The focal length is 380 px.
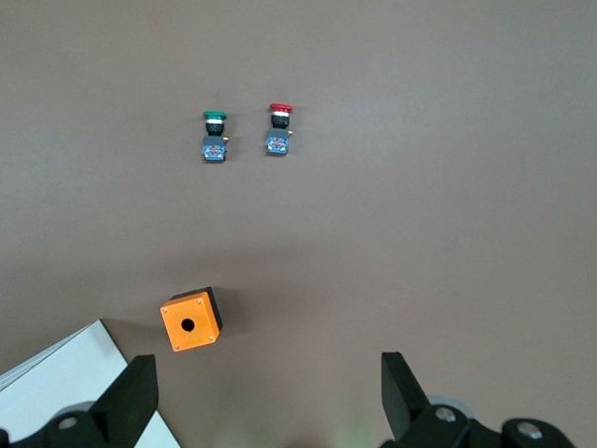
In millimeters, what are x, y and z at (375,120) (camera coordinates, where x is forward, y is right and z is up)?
(632, 126, 172)

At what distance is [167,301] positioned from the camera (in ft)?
2.22

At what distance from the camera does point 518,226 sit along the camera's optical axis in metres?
0.65

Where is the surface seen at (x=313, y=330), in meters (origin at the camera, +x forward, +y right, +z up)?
(0.683, 0.027, -0.190)

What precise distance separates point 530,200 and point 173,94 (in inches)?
24.66

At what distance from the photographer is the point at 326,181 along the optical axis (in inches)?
25.46

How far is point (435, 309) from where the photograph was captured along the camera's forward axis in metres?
0.68

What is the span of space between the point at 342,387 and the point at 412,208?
1.136 feet

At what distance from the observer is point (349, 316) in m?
0.68

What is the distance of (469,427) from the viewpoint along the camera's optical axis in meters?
0.10

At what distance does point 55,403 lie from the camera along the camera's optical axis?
49.9 cm

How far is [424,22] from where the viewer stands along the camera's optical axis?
61.1cm

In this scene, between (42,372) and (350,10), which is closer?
(42,372)

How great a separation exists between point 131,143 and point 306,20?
0.35 m

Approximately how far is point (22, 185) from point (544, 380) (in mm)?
988

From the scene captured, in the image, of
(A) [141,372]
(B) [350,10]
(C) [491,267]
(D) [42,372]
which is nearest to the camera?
(A) [141,372]

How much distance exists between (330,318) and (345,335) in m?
0.04

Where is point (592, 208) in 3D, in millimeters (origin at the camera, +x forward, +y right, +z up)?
(648, 499, 27)

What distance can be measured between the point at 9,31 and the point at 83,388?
1.920 feet

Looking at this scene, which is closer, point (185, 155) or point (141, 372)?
point (141, 372)

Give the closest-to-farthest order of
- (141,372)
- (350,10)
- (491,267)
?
1. (141,372)
2. (350,10)
3. (491,267)

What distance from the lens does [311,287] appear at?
672 millimetres

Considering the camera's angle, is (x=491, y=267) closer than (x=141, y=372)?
No
